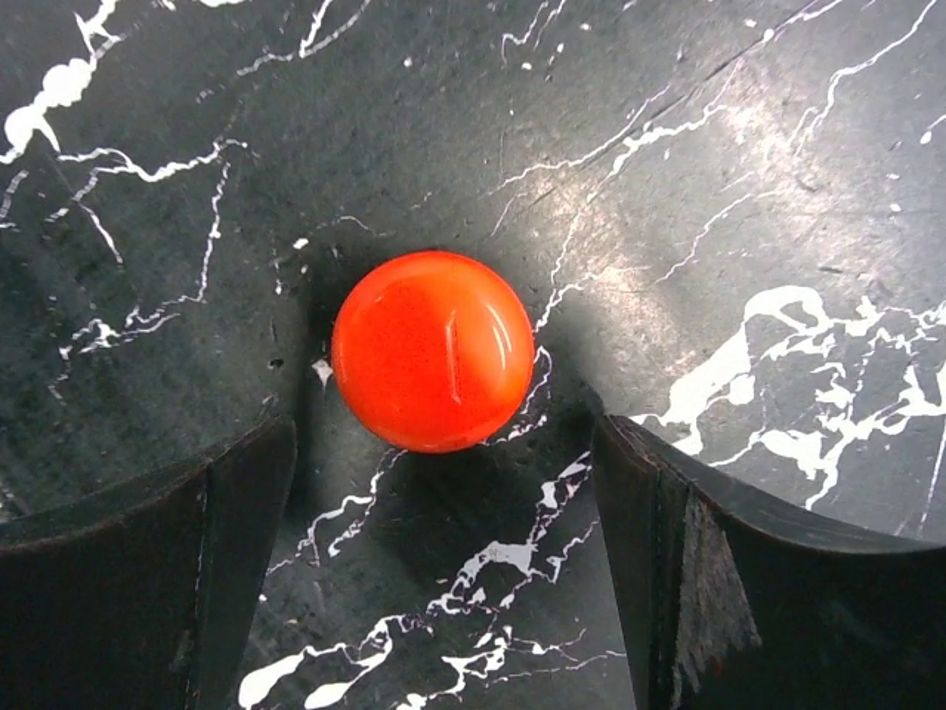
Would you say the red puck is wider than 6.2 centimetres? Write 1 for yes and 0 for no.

0

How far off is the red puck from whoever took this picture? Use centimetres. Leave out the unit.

13.5

